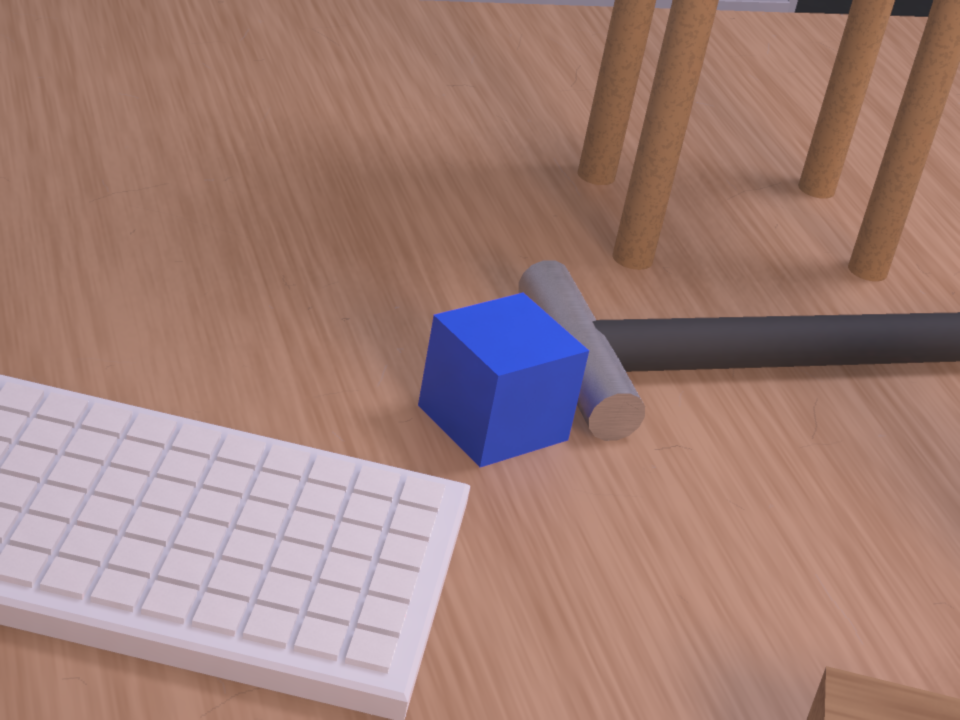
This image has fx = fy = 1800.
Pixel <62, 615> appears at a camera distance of 64.4 cm.
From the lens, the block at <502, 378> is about 75.1 cm away.
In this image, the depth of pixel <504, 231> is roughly 94.8 cm.
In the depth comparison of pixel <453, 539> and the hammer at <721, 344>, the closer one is pixel <453, 539>.
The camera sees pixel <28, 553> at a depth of 66.2 cm.
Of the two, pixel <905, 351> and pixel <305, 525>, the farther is pixel <905, 351>.
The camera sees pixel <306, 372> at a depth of 81.4 cm.
